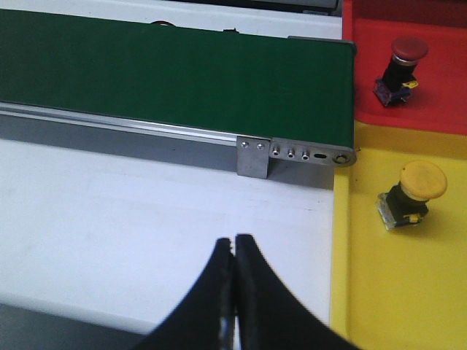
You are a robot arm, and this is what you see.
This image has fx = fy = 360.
**Question:** Is the yellow button at [424, 182] too wide to fit between gripper fingers opened all the way to 2 cm?
[A] Yes [B] No
**Answer:** A

**Question:** Should the red button at [407, 47] be moved right or left so that it lands in the horizontal middle of the photo?
[A] right [B] left
**Answer:** B

**Question:** I need the image direction: is the yellow tray at [399, 278] up or down from the bare long green belt at [268, 96] in this shot?
[A] up [B] down
**Answer:** B

**Question:** Direction check: does moving the bare long green belt at [268, 96] to the yellow tray at [399, 278] mean going left or right in the image?
[A] right [B] left
**Answer:** A

**Question:** choose one, left or right: which side of the bare long green belt at [268, 96] is the yellow button at [424, 182] on in the picture?
[A] left [B] right
**Answer:** B

**Question:** Is the red button at [407, 47] narrow enough for the fingers, given they open to 2 cm?
[A] Yes [B] No
**Answer:** B

